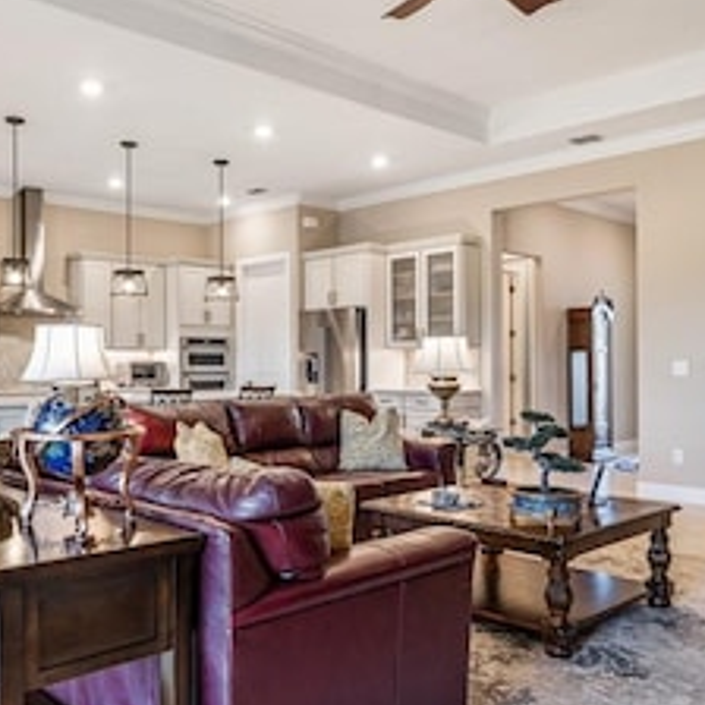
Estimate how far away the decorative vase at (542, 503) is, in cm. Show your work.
Endpoints: (510, 504), (583, 506)
Actual size: about 32.2 cm
Size in the image = sqrt((583 - 510)^2 + (506 - 504)^2) = 73 px
Focal length: about 830 px
Depth = focal length * actual size / size in the image = 830 * 32.2 / 73 = 366.1 cm
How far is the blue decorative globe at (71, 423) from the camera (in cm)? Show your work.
Endpoints: (30, 428), (122, 428)
Actual size: about 21.4 cm
Size in the image = 122 - 30 = 92 px
Depth = focal length * actual size / size in the image = 830 * 21.4 / 92 = 193.1 cm
